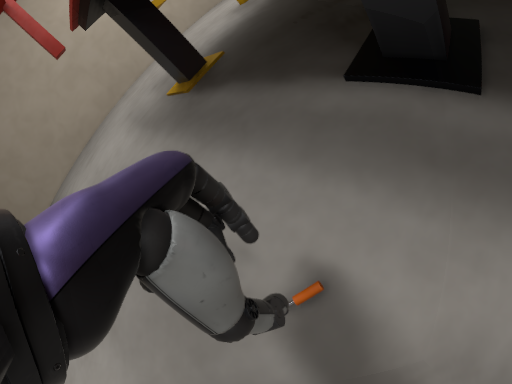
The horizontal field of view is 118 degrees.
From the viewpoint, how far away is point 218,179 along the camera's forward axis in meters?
0.683

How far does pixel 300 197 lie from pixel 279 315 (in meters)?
0.312

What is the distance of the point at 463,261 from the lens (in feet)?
0.844

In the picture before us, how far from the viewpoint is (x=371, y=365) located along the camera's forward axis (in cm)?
26.1

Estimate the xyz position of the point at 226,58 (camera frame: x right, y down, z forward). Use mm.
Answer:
(-170, -770, 1285)

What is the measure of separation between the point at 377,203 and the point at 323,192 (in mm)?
111

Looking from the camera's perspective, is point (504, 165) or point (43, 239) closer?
point (43, 239)

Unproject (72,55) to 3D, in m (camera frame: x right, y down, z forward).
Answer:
(-3.204, -2.383, 3.037)

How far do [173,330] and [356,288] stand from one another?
0.413 m

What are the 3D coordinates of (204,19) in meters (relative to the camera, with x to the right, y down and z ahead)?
(-0.901, -3.018, 3.557)

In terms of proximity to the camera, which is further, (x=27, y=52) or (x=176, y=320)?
(x=27, y=52)

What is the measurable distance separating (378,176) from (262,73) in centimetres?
68.1

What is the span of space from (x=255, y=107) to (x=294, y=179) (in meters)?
0.366

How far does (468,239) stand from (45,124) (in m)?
5.028

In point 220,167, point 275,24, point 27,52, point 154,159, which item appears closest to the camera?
point 154,159

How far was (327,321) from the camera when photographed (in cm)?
33.5

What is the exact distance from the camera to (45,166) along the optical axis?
129.56 inches

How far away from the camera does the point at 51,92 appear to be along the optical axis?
3011mm

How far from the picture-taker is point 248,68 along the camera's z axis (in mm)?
1007

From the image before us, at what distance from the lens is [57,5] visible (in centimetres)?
245.5

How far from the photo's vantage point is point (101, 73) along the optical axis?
3510 millimetres

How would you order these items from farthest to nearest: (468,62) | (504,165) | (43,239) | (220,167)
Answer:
(220,167) → (468,62) → (504,165) → (43,239)
